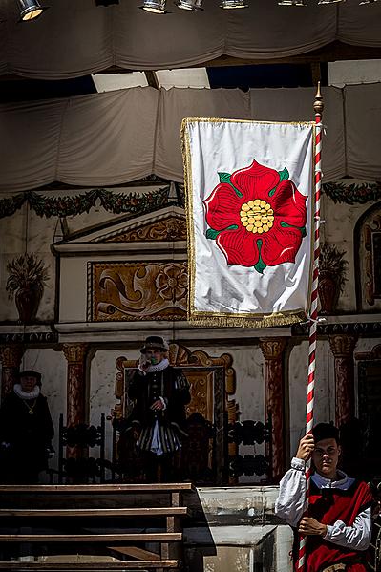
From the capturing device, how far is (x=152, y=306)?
12742 millimetres

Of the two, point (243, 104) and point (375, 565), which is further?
point (243, 104)

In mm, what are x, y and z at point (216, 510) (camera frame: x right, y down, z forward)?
(186, 1619, 8765)

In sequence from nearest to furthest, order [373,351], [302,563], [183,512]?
1. [302,563]
2. [183,512]
3. [373,351]

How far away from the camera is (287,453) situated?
39.8 ft

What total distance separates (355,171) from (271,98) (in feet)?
3.31

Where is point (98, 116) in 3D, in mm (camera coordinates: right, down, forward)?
(-846, -1568, 11203)

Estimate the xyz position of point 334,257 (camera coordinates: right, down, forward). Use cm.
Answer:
(148, -29, 1251)

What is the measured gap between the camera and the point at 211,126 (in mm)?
7961

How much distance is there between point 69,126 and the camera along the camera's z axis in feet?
36.8

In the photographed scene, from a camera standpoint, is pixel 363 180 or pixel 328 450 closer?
pixel 328 450

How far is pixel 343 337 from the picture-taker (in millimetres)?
12250

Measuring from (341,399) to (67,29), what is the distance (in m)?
4.58

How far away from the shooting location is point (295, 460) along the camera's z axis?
23.4 feet

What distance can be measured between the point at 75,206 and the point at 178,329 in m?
1.75

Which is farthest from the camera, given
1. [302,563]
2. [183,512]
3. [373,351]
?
[373,351]

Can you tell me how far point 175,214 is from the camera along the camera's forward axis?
12883 millimetres

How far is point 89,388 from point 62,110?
3.02 metres

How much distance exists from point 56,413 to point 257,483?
7.57ft

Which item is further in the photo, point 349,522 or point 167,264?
point 167,264

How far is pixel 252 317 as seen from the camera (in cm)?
761

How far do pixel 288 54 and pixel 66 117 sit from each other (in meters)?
2.38

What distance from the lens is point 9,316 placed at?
1295cm
